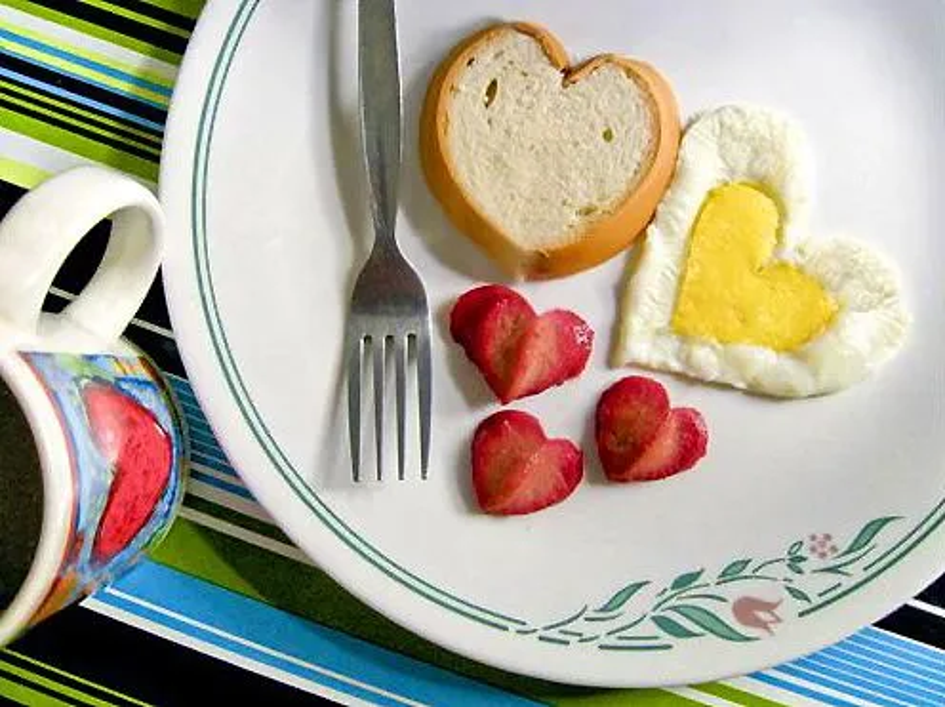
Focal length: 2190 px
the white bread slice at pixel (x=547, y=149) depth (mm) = 596
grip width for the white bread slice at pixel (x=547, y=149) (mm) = 69
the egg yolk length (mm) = 46
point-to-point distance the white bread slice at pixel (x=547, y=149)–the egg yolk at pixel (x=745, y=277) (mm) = 64
